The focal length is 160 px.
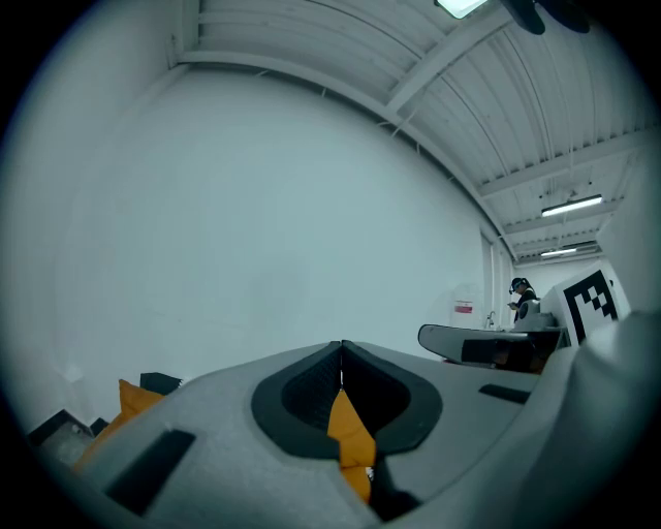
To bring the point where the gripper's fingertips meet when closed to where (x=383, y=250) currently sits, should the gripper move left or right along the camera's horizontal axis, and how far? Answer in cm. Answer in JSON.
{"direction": "right", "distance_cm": 29.9}

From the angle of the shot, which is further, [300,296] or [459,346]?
[300,296]

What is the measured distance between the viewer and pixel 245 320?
0.587 metres

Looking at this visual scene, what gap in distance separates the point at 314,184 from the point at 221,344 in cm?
90.4

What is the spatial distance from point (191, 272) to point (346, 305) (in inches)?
28.88

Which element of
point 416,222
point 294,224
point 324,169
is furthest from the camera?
point 416,222

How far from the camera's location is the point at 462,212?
5.389 feet

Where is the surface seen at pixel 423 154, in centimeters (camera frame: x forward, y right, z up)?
(138.1, 99.9, 126.0)

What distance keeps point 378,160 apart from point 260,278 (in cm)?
118.0

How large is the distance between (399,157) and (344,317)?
1.424 m

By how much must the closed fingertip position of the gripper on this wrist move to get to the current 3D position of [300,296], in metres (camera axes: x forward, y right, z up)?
(0.591, -0.167, -0.081)

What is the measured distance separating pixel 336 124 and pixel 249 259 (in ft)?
3.798

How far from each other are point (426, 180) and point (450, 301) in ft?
3.982

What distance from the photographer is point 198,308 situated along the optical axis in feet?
1.672

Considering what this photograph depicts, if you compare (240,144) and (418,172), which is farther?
(418,172)

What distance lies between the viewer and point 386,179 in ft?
3.477

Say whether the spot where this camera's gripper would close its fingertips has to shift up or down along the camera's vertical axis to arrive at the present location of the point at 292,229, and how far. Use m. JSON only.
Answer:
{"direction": "up", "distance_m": 0.231}

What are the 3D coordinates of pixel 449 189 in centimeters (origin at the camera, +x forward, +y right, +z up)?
(156.6, 143.3, 96.5)

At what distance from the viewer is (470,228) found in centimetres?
170.0

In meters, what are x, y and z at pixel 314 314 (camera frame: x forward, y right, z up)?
(0.718, -0.095, -0.226)

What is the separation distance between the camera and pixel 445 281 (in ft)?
4.058

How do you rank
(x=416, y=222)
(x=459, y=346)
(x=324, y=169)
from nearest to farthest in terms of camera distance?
(x=459, y=346)
(x=324, y=169)
(x=416, y=222)

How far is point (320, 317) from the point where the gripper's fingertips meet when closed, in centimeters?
65.2

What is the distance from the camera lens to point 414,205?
116.4 cm

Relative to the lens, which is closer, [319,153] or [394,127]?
[319,153]

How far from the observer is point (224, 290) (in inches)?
22.29

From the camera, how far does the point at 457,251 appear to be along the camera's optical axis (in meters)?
1.414
